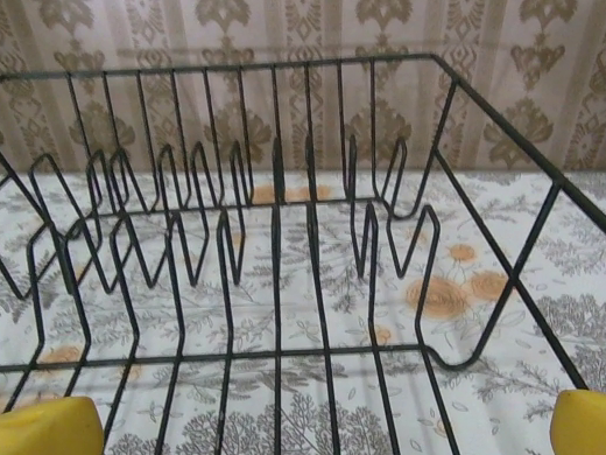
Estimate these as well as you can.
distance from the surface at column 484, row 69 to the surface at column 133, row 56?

About 0.329 m.

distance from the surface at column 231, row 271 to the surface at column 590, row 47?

About 0.375 m.

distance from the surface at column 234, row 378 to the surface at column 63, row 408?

About 0.177 m.

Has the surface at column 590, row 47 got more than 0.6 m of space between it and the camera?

no

